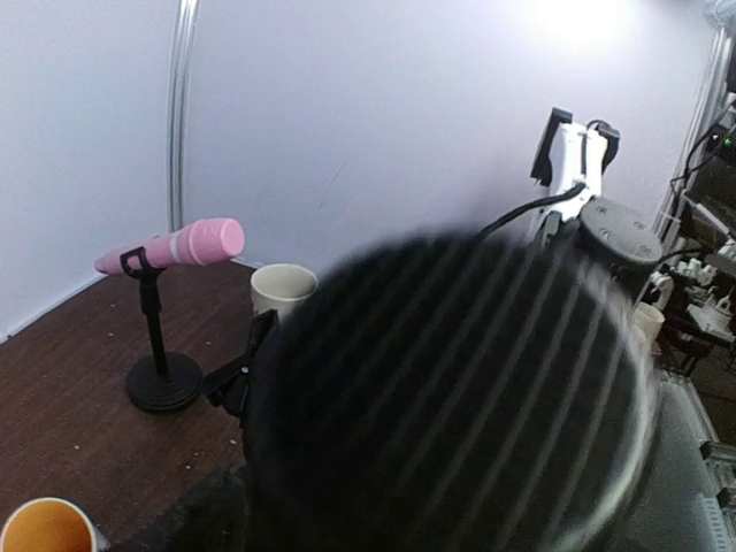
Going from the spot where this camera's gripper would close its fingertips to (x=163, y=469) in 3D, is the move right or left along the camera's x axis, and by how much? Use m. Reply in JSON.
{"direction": "left", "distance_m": 0.248}

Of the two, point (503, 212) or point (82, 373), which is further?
point (503, 212)

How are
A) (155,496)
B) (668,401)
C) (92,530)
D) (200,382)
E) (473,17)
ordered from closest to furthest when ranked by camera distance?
(92,530) < (155,496) < (200,382) < (473,17) < (668,401)

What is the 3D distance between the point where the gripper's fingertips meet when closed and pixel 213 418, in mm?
432

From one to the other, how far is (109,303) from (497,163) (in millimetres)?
745

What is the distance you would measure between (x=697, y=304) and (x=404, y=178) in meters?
1.085

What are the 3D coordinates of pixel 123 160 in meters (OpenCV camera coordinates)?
(-0.525, -0.262, 0.651)

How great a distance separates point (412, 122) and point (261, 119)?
12.32 inches

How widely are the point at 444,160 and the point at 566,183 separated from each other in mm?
354

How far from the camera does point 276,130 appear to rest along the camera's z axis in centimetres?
72.2

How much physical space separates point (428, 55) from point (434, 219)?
0.304m

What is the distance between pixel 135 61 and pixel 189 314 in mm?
526

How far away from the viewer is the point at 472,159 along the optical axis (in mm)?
651

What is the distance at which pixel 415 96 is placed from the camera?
2.061 feet

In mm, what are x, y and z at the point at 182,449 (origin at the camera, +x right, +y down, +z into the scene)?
(-236, 194, 398)

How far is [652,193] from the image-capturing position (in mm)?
571

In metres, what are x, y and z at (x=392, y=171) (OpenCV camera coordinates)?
(0.027, -0.216, 0.700)

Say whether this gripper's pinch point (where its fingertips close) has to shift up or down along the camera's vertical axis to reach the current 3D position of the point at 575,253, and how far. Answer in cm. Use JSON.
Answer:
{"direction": "up", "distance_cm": 7.2}

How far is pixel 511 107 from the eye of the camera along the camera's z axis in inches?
23.29

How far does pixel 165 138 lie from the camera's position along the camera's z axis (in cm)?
74.9

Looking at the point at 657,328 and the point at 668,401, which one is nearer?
the point at 668,401

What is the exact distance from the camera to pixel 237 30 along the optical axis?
2.115 ft

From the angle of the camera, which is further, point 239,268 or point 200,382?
point 239,268

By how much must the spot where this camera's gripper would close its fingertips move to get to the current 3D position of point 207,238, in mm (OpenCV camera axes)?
(-154, -97, 229)

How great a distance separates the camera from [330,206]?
2.504ft

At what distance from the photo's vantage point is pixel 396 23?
22.74 inches

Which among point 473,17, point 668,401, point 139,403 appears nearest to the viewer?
point 139,403
